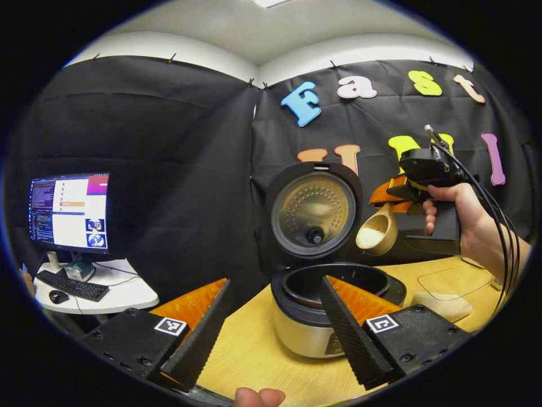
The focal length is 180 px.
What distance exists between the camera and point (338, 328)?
0.081 meters

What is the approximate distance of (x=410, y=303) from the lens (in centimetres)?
28.4

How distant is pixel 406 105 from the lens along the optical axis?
0.524 meters

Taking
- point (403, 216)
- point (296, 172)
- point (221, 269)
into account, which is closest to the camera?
point (296, 172)

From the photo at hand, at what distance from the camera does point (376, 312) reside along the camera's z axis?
2.84 inches

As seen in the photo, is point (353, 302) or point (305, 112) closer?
point (353, 302)

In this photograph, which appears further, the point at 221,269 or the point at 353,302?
the point at 221,269

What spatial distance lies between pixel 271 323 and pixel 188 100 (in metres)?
1.087

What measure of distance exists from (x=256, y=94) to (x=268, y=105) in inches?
6.90

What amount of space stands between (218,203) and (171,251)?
35.4 cm

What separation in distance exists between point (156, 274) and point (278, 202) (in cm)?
73.3

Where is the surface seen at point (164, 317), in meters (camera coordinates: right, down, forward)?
(-0.057, 0.067, 0.063)

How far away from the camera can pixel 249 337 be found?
267 mm

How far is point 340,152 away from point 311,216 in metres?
0.546

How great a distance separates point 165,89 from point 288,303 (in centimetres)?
105.8

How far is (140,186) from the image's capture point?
0.628m

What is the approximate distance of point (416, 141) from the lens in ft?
1.711

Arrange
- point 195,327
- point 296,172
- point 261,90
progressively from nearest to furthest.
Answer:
point 195,327, point 296,172, point 261,90

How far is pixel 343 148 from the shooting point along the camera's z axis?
74.8 cm

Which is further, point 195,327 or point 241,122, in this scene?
point 241,122

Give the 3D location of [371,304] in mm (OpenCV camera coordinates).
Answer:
(63, 73, 83)

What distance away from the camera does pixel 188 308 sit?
85 mm

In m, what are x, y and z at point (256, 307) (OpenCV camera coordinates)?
(-0.041, 0.312, 0.398)
